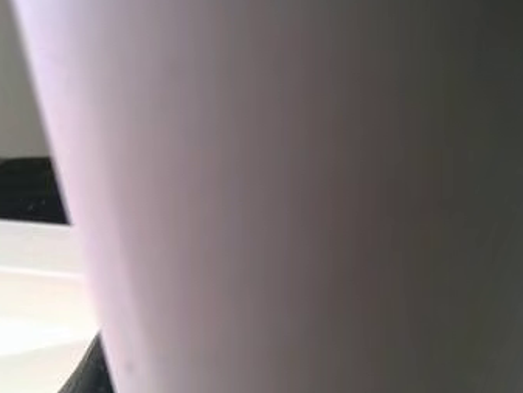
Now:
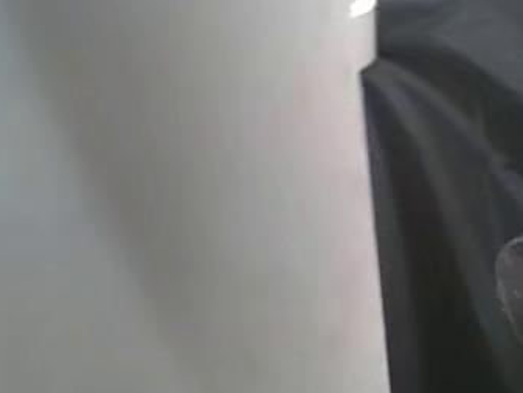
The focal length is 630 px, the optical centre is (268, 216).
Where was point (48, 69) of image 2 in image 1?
out of view
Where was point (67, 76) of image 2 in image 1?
out of view
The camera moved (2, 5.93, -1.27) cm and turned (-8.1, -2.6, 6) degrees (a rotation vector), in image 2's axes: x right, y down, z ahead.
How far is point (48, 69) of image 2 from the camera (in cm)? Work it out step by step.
Same point in image 1: out of view, so can't triangulate
Depth by eye ≈ 4.2 cm
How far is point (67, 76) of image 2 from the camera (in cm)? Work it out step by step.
Same point in image 1: out of view, so can't triangulate
Depth by eye ≈ 4.2 cm
